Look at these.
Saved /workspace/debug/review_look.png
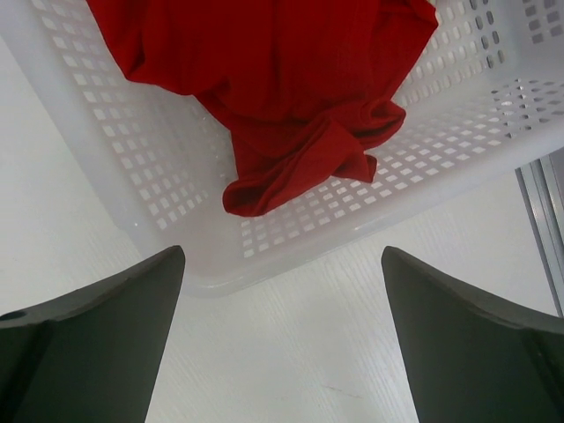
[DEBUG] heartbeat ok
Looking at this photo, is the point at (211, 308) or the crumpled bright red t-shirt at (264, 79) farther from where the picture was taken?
point at (211, 308)
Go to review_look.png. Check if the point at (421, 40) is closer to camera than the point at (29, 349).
No
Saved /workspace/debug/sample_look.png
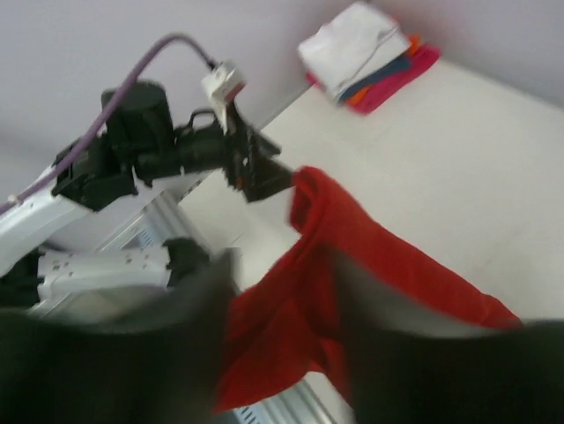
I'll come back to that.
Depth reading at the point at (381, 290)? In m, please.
0.095
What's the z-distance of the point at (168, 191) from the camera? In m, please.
0.924
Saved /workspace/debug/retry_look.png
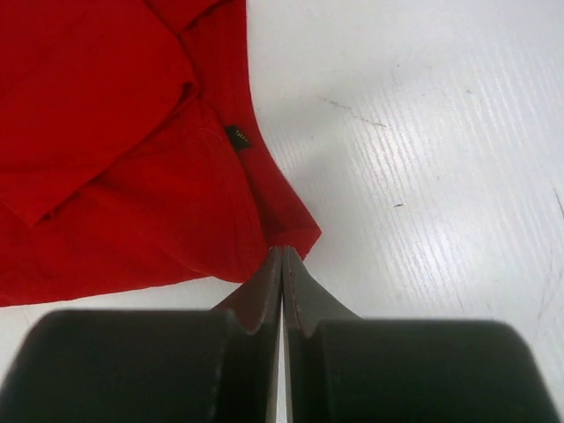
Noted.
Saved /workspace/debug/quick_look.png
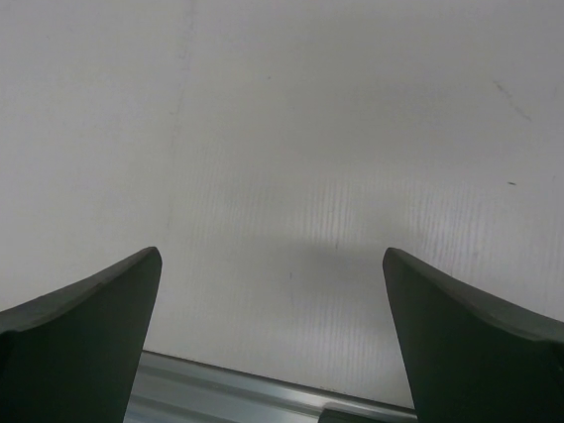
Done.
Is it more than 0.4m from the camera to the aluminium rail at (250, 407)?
No
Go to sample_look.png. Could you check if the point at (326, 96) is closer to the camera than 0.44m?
No
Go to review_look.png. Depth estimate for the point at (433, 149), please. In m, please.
0.236
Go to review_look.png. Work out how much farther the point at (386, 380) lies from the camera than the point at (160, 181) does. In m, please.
0.121
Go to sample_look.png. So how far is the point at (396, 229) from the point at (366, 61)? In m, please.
0.387
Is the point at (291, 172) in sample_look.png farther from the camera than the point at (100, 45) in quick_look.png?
Yes
